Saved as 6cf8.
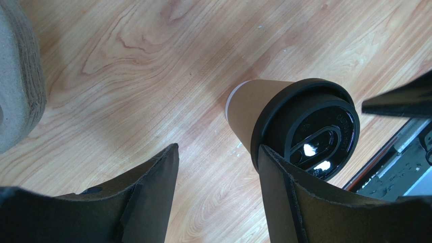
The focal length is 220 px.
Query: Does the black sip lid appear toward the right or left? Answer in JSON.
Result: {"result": "right"}
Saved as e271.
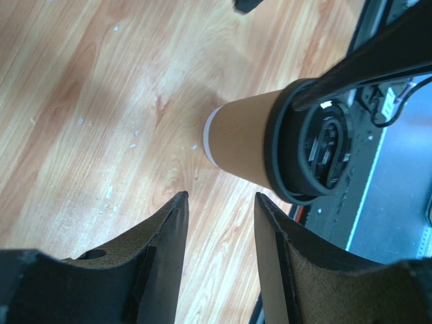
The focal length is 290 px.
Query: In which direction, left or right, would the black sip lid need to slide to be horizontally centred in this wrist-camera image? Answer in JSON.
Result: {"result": "left"}
